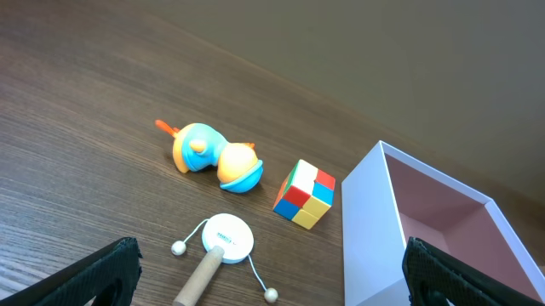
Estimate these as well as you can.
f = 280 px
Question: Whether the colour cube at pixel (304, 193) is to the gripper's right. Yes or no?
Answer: yes

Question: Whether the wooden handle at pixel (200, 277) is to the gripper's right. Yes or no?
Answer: no

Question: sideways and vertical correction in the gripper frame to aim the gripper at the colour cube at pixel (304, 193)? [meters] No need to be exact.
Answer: right 0.03 meters; down 0.09 meters

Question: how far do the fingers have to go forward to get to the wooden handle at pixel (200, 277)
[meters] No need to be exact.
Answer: around 0.08 meters

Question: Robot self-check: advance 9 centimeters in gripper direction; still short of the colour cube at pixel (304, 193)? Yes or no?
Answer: yes

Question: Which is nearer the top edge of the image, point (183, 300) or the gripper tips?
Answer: the gripper tips

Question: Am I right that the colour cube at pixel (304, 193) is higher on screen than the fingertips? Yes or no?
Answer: yes

